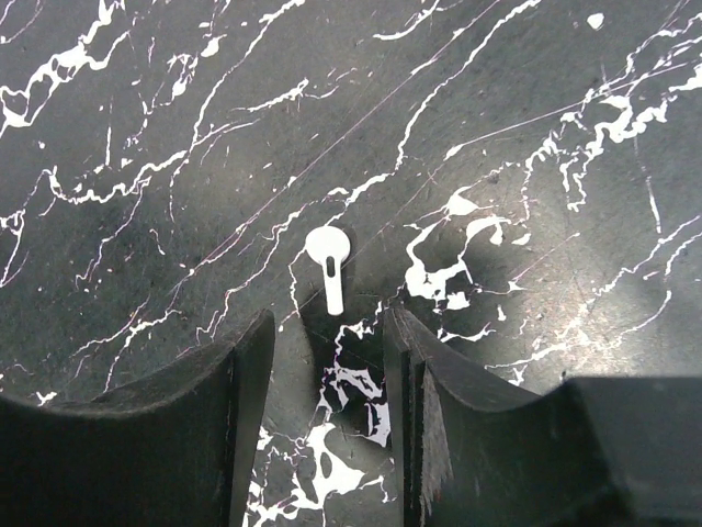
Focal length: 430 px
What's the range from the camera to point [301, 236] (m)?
0.171
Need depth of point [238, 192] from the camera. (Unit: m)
0.179
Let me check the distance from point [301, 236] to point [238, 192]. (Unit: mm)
34
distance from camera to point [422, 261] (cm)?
15.7
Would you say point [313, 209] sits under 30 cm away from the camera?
Yes
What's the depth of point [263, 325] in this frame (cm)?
12.6
